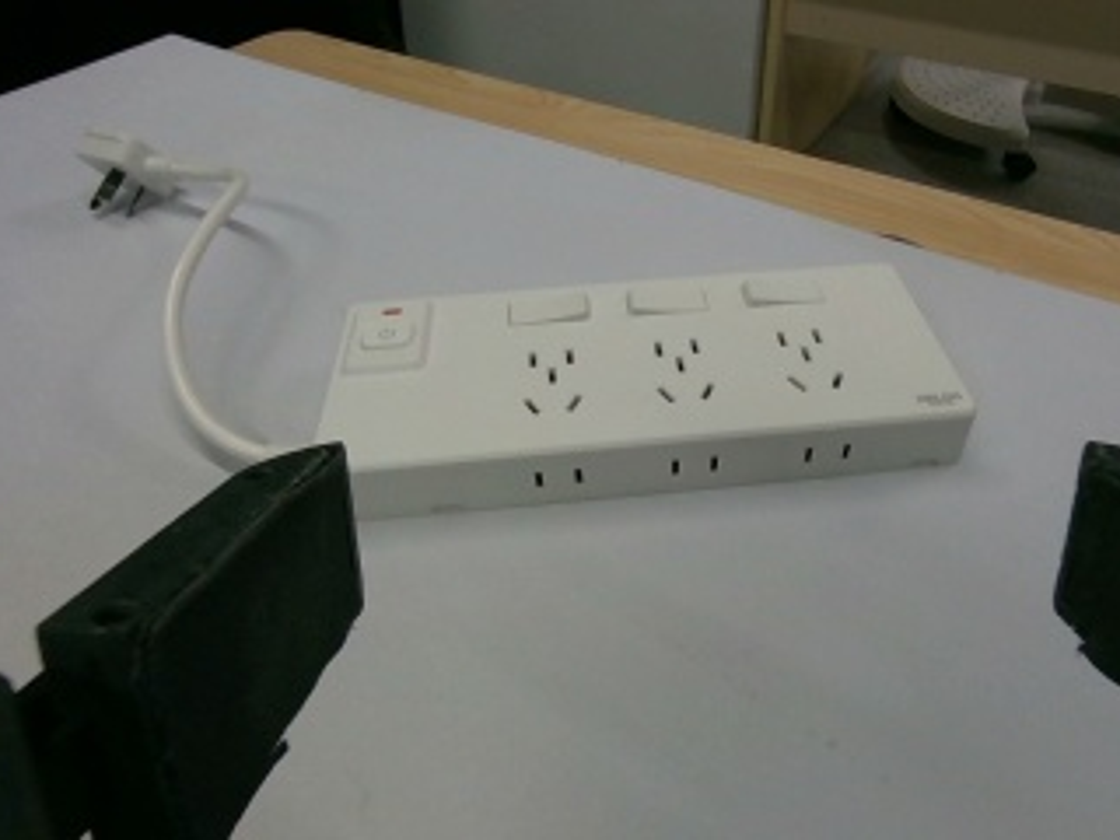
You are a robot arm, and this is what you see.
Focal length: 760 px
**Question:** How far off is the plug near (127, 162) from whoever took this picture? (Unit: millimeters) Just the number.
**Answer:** 368

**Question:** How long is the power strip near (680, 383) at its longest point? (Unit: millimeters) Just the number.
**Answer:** 209

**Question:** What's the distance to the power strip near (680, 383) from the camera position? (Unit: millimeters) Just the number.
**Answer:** 254

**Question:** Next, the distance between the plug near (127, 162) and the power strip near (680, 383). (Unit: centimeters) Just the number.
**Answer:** 30.8

